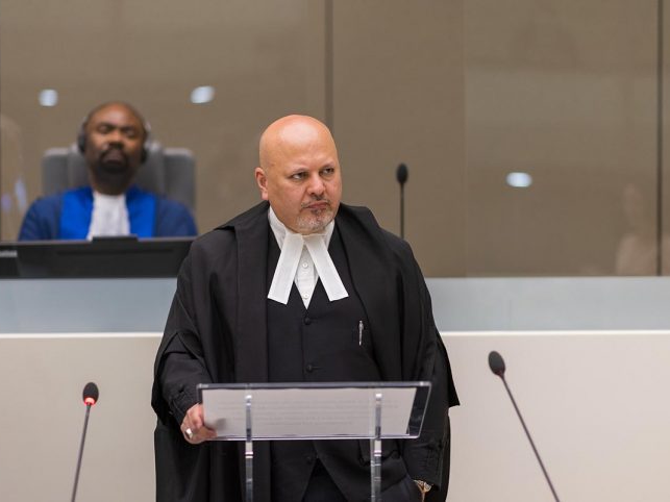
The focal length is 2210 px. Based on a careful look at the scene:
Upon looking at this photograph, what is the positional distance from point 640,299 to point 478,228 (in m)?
7.14

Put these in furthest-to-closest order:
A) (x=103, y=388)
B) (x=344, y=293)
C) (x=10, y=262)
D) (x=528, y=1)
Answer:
(x=528, y=1) → (x=10, y=262) → (x=103, y=388) → (x=344, y=293)

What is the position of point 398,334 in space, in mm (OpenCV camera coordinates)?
(152, 200, 5284)

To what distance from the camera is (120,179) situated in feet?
38.9

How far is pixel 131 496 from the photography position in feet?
22.4

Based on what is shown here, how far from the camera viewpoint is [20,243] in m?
8.09

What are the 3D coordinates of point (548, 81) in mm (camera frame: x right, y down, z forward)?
(1428, -1132, 14789)

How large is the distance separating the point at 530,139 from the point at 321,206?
31.7 ft

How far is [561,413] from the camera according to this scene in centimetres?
701

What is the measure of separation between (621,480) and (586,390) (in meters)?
0.31

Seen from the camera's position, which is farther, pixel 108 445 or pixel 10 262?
pixel 10 262

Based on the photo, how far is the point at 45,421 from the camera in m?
6.85

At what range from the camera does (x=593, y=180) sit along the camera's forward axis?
14.7 metres

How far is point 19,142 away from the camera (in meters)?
14.9

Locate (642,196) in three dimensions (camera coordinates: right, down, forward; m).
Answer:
(2.06, -0.37, 14.80)

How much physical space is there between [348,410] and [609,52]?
10624 millimetres

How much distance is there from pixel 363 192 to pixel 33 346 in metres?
7.57

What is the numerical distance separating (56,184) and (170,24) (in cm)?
318

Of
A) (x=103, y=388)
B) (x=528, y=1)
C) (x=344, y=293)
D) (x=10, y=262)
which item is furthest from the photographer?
(x=528, y=1)

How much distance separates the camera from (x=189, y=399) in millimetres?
4799

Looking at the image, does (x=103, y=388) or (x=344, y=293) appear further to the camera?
(x=103, y=388)

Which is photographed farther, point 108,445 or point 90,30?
point 90,30

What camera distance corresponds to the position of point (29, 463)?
270 inches
